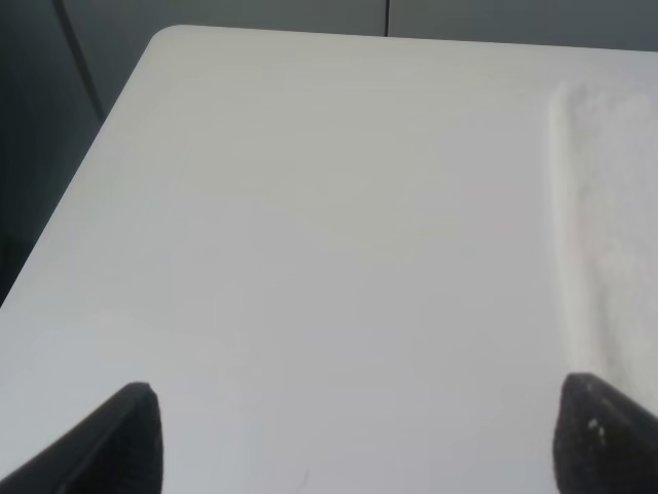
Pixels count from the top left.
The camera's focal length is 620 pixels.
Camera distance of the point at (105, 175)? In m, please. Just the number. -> 0.486
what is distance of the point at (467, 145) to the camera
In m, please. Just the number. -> 0.514
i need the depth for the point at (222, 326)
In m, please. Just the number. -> 0.390
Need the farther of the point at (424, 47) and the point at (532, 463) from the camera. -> point at (424, 47)
